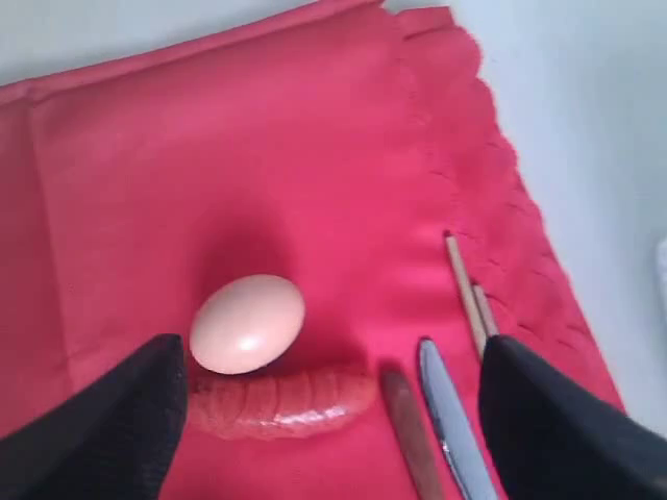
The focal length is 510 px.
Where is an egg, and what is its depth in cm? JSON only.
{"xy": [251, 320], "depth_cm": 23.5}
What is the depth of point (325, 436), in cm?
25.4
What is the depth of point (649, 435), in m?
0.078
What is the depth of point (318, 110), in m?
0.307
